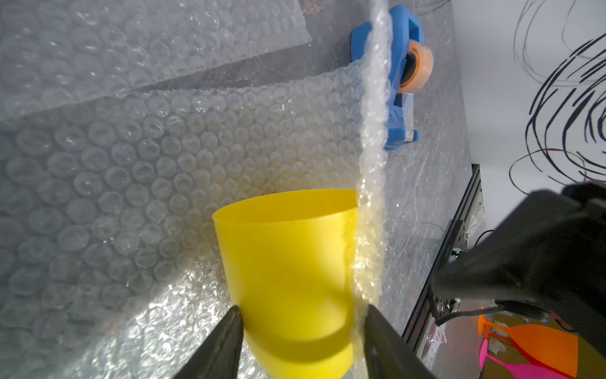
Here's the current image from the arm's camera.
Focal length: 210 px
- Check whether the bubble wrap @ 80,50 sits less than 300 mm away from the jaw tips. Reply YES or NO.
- YES
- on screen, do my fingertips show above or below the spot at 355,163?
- below
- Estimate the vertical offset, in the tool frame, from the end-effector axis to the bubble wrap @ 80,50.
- up by 98 mm
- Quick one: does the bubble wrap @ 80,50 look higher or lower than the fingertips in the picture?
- higher
